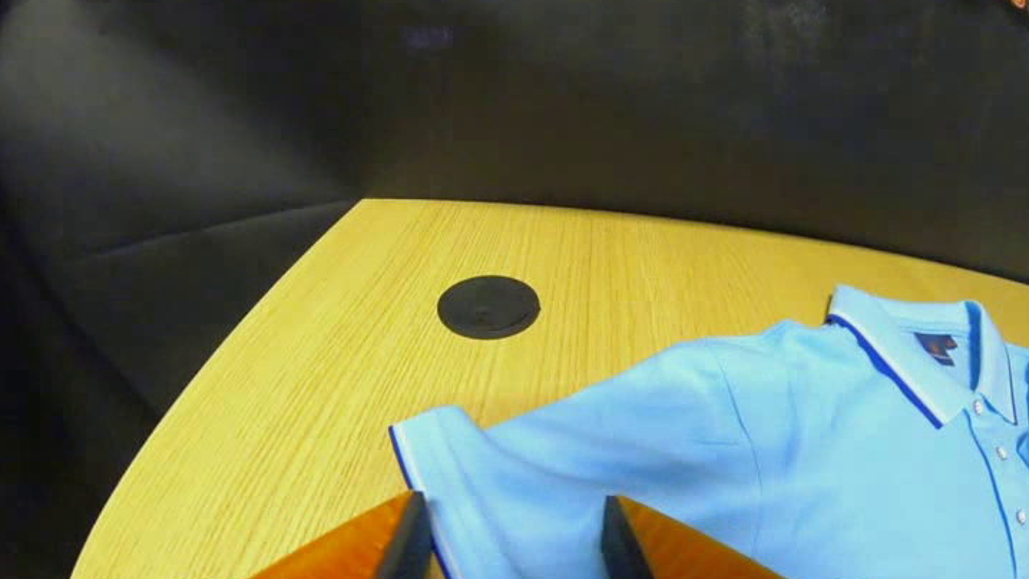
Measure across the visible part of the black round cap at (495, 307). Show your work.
True size ≈ 5.3 cm
Opposite edges: (437, 307), (539, 307)
Apparent size = 539 - 437 = 102 px
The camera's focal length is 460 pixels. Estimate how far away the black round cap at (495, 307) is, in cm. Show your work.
Depth = focal length · true size / apparent size = 460 · 5.3 / 102 = 23.9 cm
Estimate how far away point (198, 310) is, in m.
0.355
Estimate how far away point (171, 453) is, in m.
0.148
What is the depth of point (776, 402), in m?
0.181
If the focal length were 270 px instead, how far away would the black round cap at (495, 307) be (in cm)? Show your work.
Depth = focal length · true size / apparent size = 270 · 5.3 / 102 = 14.0 cm
